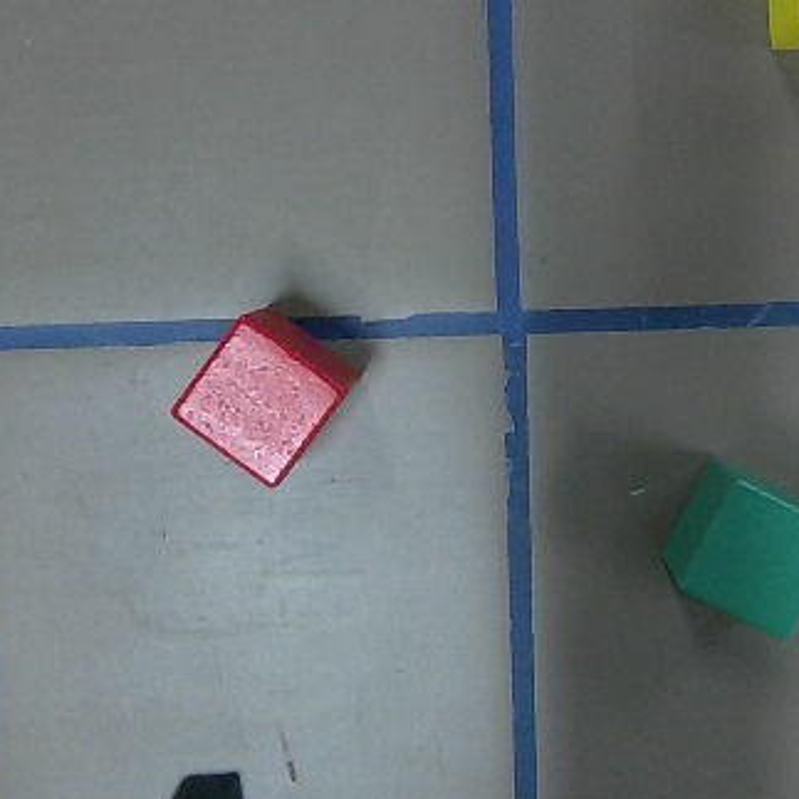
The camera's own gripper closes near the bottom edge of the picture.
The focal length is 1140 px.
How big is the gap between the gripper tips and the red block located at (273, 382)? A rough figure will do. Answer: ~0.29 meters.
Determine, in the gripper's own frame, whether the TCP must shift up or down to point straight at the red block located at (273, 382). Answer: Up.
